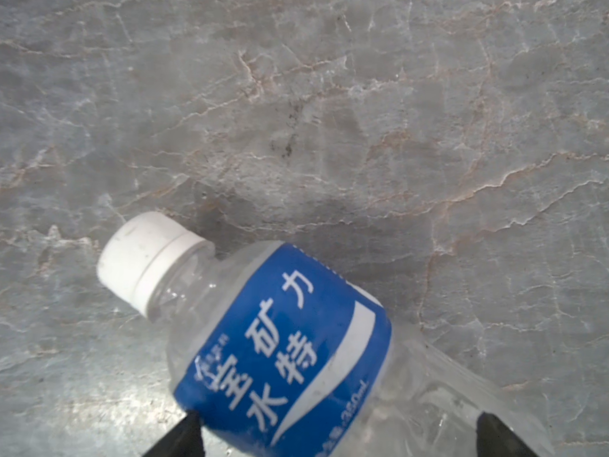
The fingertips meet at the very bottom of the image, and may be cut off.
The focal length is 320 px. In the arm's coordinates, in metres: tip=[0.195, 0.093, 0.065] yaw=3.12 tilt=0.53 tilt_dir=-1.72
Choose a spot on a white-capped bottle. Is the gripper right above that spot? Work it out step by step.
White-capped bottle: at (288, 361)
Going straight down, the gripper lands at: (336, 432)
Error right in the picture ≈ -0.013 m
Error up in the picture ≈ 0.022 m
Picture right, in the arm's axes = (cos(yaw), sin(yaw)) = (cos(3.12), sin(3.12)) = (-1.000, 0.022)
Picture up, in the arm's axes = (-sin(yaw), cos(yaw)) = (-0.022, -1.000)
Move = error right × picture right + error up × picture up = -0.013 × (-1.000, 0.022) + 0.022 × (-0.022, -1.000) = (0.013, -0.022) m
Target = tip + move = (0.195, 0.093) + (0.013, -0.022) = (0.208, 0.071) m
Distance to move = √(0.013² + (-0.022)²) = 0.026 m
Lined up (within 0.02 m)? 0.026 ≥ 0.02, so no
